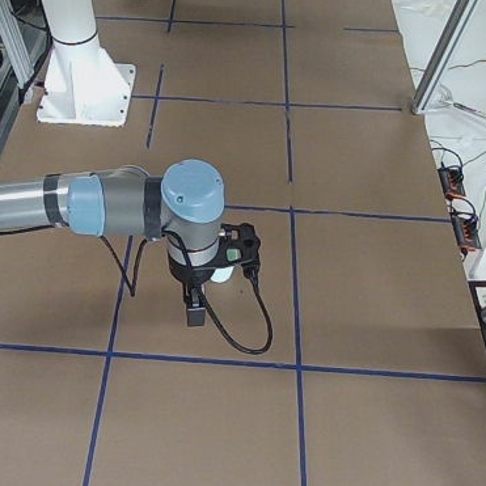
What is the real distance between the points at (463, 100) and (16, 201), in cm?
152.9
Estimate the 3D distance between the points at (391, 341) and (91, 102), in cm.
102.7
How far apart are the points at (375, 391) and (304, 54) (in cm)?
110.4
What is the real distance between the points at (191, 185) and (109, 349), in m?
0.587
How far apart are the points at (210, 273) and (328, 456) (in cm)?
47.3
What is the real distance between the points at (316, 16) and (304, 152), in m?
0.674
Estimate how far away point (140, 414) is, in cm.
95.6
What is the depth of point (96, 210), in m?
0.587
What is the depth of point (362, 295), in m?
1.104
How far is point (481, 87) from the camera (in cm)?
168.2
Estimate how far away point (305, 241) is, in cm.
118.7
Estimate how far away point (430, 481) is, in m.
0.889
